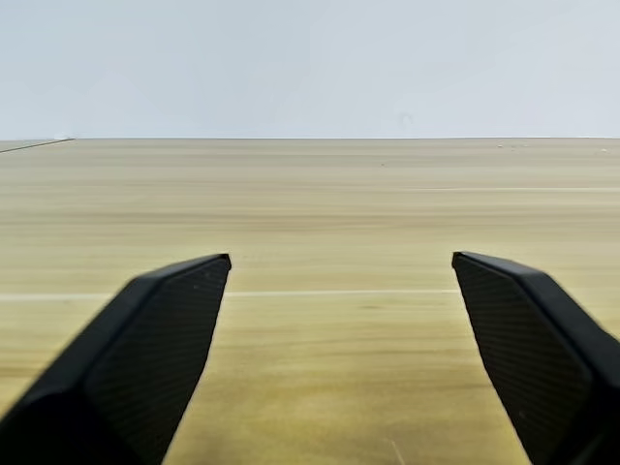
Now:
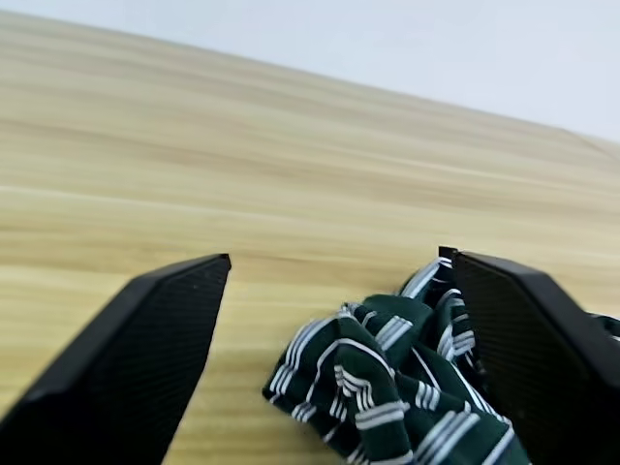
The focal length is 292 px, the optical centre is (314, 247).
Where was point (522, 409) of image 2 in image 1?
on the gripper
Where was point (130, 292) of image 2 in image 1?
on the gripper
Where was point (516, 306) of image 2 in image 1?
on the gripper
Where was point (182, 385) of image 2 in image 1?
on the gripper
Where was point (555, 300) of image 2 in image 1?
on the gripper
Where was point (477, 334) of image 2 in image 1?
on the gripper
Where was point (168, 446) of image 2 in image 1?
on the gripper
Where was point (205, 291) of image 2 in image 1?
on the gripper
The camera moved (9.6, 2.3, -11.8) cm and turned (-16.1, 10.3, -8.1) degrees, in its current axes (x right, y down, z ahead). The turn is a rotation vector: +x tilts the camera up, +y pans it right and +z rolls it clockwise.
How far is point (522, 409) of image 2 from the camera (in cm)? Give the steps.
Match in image 1: it moves with the camera, so can't triangulate
Depth by eye: about 6.1 cm
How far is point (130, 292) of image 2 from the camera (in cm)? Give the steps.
Match in image 1: it moves with the camera, so can't triangulate
Depth by eye: about 6.1 cm
